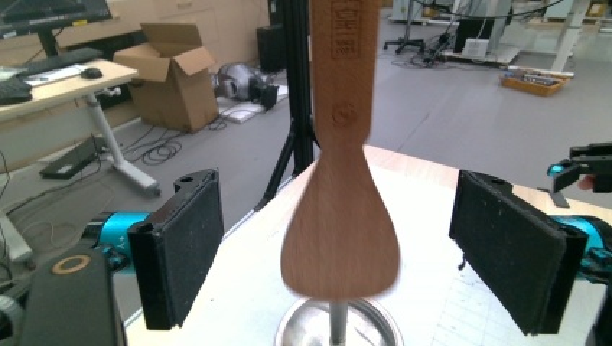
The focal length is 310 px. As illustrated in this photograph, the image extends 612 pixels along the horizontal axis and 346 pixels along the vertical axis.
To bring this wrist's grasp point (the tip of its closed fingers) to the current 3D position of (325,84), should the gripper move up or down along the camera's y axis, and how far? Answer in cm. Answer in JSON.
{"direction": "up", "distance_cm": 4.4}

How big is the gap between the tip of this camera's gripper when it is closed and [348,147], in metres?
0.040

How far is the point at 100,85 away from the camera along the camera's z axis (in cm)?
121.7

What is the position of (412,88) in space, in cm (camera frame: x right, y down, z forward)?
(91.4, -73.0, 270.0)

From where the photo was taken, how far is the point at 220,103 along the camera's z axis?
8.167ft

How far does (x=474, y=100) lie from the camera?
7.979 feet

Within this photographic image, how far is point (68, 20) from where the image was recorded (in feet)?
4.525

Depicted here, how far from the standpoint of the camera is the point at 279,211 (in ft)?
1.836

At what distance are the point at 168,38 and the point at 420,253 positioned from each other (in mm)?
2272

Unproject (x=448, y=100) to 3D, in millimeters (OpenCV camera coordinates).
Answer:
(1117, -574, 2457)

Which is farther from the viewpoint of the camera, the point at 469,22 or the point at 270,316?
the point at 469,22

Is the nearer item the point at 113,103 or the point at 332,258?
the point at 332,258

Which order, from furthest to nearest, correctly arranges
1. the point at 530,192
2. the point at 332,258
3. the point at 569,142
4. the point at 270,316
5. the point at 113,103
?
the point at 113,103, the point at 569,142, the point at 530,192, the point at 270,316, the point at 332,258

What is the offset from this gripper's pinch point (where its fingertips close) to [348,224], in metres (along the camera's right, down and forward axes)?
(0.014, 0.021, 0.062)

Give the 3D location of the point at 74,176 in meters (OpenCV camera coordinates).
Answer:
(-1.346, 0.021, 1.804)

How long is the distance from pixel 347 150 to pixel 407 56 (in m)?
3.714

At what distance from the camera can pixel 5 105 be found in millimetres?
1048

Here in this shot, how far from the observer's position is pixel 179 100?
2041 mm

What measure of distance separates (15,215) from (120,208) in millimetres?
523

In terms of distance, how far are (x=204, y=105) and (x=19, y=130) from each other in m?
1.020

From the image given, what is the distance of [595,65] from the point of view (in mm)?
2958

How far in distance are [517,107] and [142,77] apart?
261.1 cm

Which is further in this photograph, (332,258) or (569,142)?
(569,142)

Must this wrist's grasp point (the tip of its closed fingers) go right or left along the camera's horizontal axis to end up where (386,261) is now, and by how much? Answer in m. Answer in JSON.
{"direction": "right", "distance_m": 0.040}

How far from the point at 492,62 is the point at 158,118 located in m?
3.083

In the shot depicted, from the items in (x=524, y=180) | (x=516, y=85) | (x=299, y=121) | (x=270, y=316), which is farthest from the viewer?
(x=516, y=85)

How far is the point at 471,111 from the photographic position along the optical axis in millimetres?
2279
